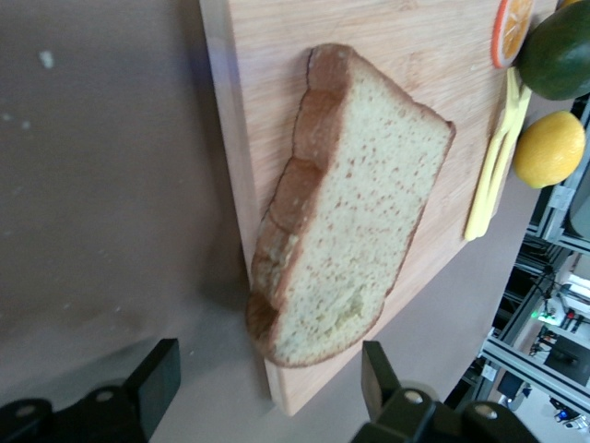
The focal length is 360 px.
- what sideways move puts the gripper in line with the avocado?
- 19.0 cm to the right
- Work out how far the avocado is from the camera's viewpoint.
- About 24.5 cm
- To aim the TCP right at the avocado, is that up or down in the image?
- Up
